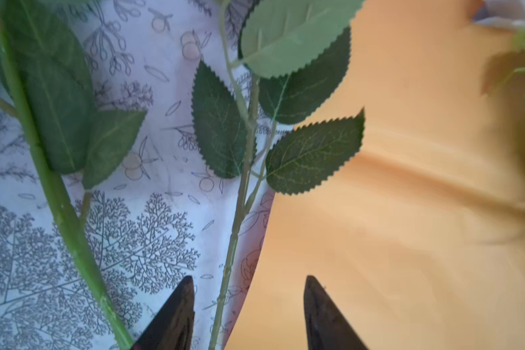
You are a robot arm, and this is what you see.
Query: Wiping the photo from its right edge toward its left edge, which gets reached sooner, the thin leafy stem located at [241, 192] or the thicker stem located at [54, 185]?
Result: the thin leafy stem
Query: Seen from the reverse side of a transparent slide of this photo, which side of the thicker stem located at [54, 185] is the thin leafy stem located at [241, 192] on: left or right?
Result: left
